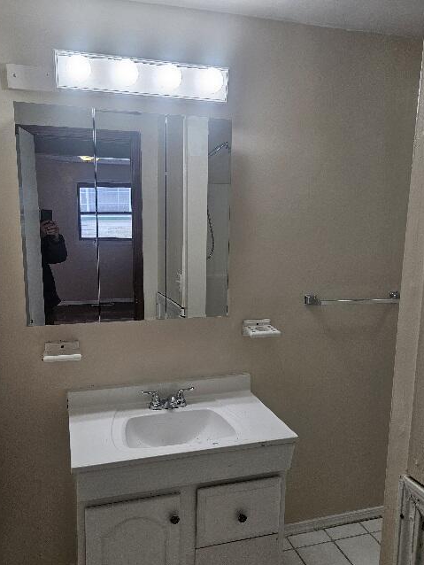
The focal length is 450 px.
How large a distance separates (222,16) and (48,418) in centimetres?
171

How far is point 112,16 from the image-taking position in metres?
1.65

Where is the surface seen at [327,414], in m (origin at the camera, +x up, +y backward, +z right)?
(-0.63, -2.14, 0.55)

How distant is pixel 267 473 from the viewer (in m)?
1.60

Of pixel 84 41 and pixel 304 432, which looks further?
pixel 304 432

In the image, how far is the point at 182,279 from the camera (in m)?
1.85

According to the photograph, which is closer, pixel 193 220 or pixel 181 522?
pixel 181 522

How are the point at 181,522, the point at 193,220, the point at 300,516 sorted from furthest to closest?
the point at 300,516, the point at 193,220, the point at 181,522

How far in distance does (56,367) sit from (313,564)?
1.44 metres

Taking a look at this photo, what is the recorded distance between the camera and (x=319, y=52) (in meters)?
1.89

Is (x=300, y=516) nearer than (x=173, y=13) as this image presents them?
No

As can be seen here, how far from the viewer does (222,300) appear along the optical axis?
1905 millimetres

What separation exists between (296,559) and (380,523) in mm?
538

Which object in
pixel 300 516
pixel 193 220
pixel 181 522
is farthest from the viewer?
pixel 300 516

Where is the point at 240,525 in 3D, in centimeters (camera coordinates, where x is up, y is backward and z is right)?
(-88, -159, 10)

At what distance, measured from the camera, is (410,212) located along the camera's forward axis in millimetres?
918

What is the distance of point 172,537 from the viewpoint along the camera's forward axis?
60.2 inches

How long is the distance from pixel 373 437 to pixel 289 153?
1454 millimetres

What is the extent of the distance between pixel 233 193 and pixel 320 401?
1.06 m

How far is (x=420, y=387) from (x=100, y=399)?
1.29 metres

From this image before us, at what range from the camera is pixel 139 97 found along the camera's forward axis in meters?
1.73

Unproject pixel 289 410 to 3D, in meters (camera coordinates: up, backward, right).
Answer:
(-0.60, -2.07, 0.36)

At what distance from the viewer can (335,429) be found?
2.16 metres
